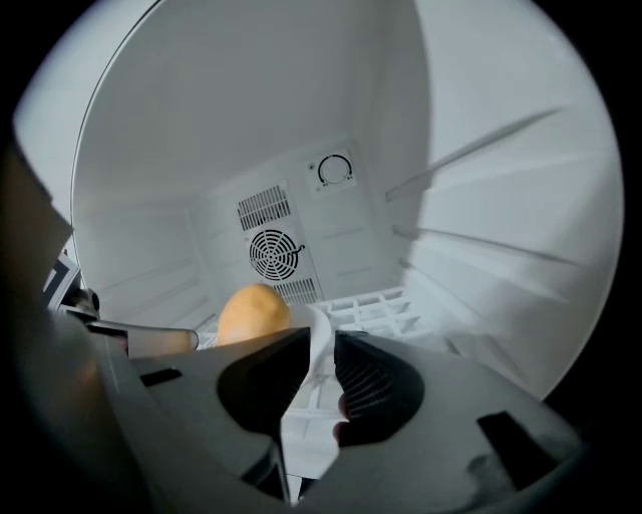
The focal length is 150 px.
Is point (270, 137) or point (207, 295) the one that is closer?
point (270, 137)

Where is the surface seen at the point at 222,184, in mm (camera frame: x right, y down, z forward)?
(-162, -114, 208)

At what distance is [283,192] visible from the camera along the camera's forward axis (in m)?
0.20

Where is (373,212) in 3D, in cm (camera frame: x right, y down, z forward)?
(6.8, -5.5, 18.9)

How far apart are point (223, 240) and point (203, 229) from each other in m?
0.05

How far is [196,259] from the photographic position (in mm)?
241

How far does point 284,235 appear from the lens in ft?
0.69

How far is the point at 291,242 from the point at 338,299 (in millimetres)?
106

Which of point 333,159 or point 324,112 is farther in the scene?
point 333,159

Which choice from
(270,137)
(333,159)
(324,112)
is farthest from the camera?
(333,159)

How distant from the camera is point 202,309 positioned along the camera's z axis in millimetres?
231

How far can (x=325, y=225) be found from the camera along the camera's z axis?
0.20m

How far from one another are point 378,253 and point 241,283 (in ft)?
0.77

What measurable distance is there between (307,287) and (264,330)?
120 mm

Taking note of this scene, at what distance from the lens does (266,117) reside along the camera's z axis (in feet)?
0.37

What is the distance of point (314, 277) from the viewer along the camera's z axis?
8.93 inches

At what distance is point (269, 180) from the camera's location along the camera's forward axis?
200 mm

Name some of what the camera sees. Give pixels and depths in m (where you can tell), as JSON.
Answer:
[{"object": "bun", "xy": [254, 313]}, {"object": "dial", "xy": [335, 171], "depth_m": 0.184}]
